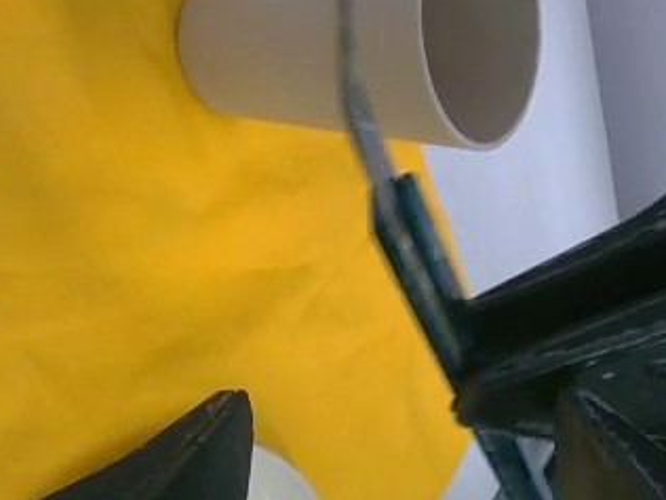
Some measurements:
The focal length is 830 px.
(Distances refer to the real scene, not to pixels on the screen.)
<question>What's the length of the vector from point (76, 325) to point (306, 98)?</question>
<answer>0.121 m.</answer>
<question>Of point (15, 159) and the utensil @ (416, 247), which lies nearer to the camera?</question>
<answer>The utensil @ (416, 247).</answer>
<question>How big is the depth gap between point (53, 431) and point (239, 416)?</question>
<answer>0.170 m.</answer>
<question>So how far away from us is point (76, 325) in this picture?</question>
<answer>0.315 m.</answer>
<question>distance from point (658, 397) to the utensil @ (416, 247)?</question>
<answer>0.056 m.</answer>
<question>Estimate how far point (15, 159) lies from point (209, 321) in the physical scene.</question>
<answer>0.109 m.</answer>
